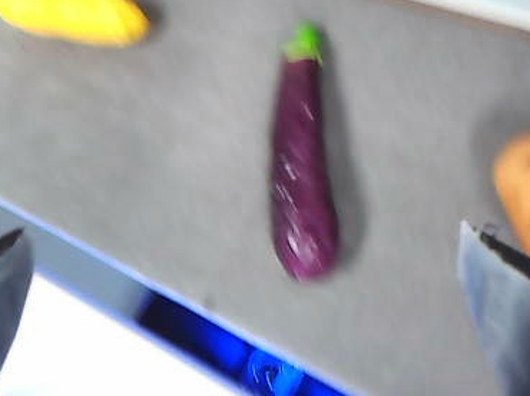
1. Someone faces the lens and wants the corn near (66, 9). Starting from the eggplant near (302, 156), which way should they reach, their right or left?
right
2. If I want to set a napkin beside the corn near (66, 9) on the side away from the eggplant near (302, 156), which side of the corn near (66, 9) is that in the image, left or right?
left
